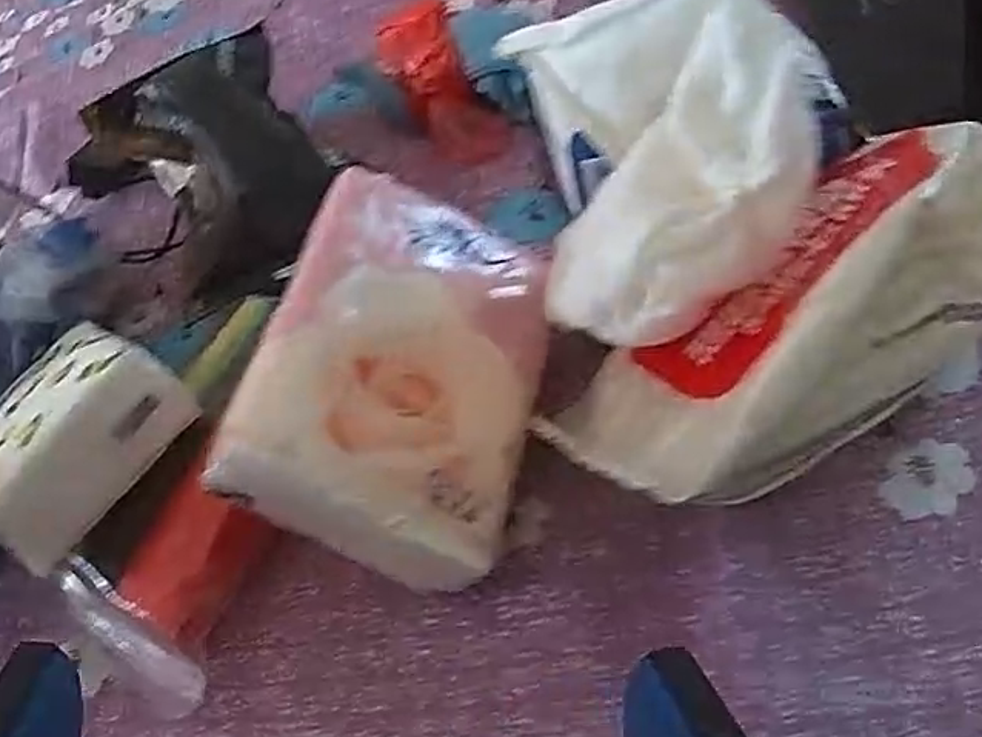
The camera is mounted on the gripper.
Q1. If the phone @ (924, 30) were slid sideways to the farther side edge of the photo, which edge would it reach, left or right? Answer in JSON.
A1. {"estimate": "left"}

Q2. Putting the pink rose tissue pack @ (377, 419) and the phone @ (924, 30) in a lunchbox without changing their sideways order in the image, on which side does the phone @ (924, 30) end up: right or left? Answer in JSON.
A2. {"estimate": "right"}

